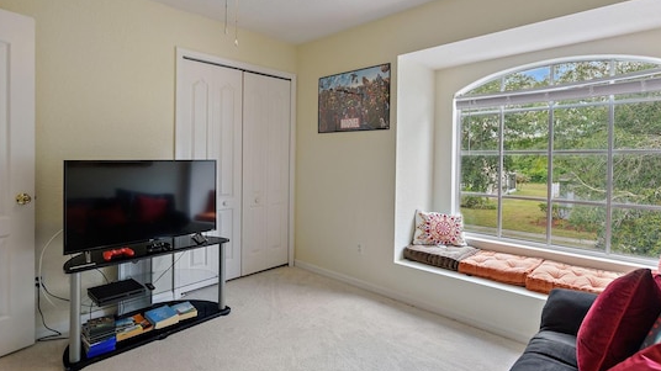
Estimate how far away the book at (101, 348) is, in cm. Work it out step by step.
Edges: (84, 349), (116, 344)
True size ≈ 20.8 cm
Apparent size = √((116 - 84)² + (349 - 344)²) = 32 px
Focal length ≈ 350 px
Depth = focal length · true size / apparent size = 350 · 20.8 / 32 = 227.5 cm
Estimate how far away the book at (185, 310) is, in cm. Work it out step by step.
Edges: (170, 306), (197, 315)
True size ≈ 21.5 cm
Apparent size = √((197 - 170)² + (315 - 306)²) = 28 px
Depth = focal length · true size / apparent size = 350 · 21.5 / 28 = 268.8 cm
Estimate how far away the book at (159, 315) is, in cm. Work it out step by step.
Edges: (148, 321), (176, 312)
True size ≈ 21.8 cm
Apparent size = √((176 - 148)² + (321 - 312)²) = 29 px
Depth = focal length · true size / apparent size = 350 · 21.8 / 29 = 263.1 cm
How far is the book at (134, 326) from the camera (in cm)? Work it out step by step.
Edges: (115, 337), (152, 325)
True size ≈ 26.8 cm
Apparent size = √((152 - 115)² + (337 - 325)²) = 39 px
Depth = focal length · true size / apparent size = 350 · 26.8 / 39 = 240.5 cm
